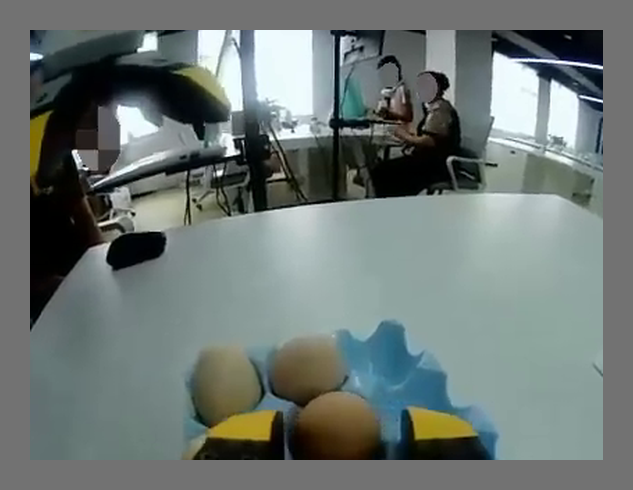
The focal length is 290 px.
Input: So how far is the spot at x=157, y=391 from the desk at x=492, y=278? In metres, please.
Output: 0.341
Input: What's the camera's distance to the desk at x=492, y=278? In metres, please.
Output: 0.281
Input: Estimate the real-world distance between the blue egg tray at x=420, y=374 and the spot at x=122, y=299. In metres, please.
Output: 0.312
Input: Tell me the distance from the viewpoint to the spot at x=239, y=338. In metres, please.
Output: 0.224
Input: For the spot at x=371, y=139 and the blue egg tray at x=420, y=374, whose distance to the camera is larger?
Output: spot at x=371, y=139
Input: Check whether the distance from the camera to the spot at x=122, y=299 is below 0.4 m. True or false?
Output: true
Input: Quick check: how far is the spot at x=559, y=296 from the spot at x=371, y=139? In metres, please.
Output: 1.717
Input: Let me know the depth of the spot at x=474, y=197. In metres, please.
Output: 0.562
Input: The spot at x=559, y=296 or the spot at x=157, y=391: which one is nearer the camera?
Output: spot at x=157, y=391
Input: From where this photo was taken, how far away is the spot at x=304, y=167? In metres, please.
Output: 2.524
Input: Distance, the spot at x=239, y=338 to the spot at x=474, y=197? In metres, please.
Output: 0.557
